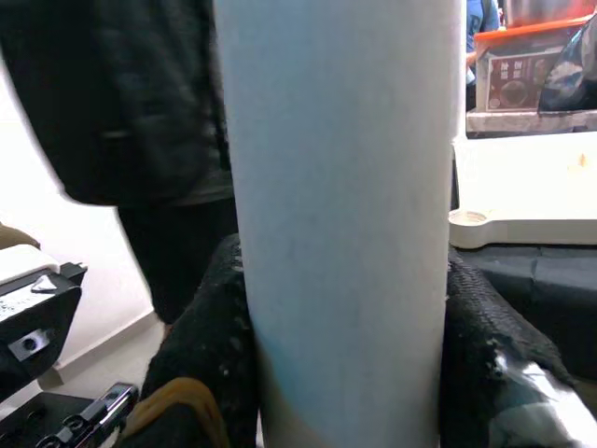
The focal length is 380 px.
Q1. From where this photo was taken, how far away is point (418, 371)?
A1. 6.0cm

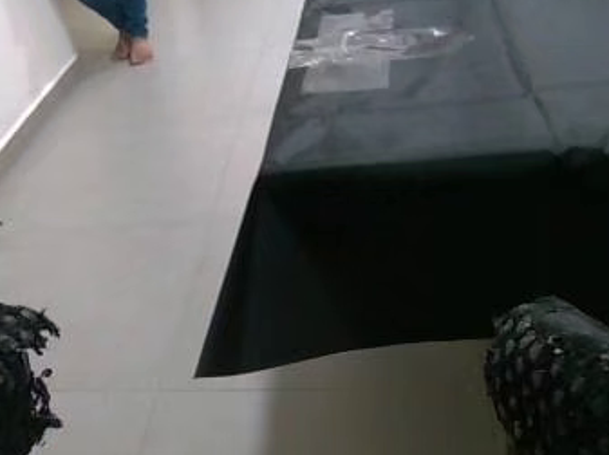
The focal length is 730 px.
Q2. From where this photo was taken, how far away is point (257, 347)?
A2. 43.0cm

